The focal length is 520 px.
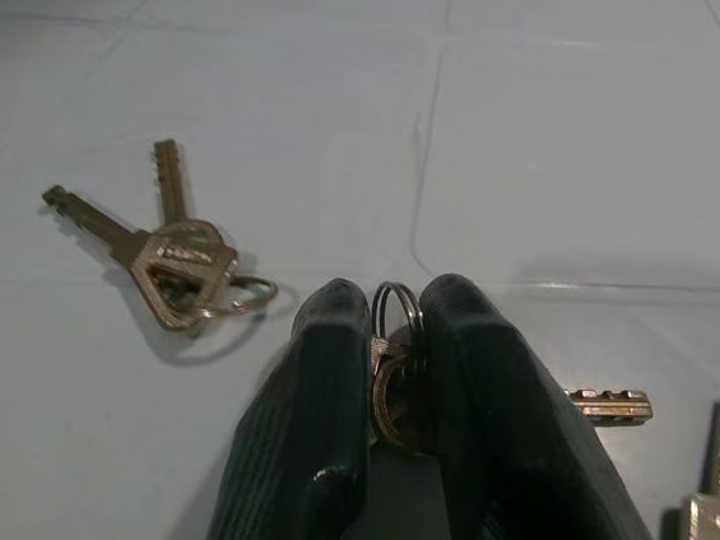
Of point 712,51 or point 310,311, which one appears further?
point 712,51

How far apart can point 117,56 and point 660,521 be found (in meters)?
0.204

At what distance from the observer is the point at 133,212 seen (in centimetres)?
13.6

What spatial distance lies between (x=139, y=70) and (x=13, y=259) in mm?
82

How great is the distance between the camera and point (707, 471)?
9.7 centimetres

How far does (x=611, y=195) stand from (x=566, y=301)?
0.135 feet

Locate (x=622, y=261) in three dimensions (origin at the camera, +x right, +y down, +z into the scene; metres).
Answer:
(0.065, -0.002, 0.128)

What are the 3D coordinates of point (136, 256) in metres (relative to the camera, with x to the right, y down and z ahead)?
(-0.051, -0.003, 0.117)

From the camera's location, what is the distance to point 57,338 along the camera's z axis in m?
0.113

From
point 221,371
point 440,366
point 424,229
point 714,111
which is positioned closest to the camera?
point 440,366

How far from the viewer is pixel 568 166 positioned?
0.149 m

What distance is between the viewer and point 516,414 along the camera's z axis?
0.063 metres

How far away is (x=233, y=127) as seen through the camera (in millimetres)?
157

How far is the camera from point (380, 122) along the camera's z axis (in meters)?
0.159

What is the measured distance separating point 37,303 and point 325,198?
7.4cm

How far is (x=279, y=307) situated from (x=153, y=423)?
0.114 ft

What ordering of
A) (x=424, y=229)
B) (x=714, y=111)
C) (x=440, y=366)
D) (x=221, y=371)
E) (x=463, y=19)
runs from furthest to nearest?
(x=463, y=19) → (x=714, y=111) → (x=424, y=229) → (x=221, y=371) → (x=440, y=366)

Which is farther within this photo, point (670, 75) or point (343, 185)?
point (670, 75)

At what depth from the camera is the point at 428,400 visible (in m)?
0.098

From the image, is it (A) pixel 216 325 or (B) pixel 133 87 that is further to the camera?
(B) pixel 133 87

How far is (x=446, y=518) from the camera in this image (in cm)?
8.1

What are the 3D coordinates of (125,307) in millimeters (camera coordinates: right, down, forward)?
(-54, 9, 118)
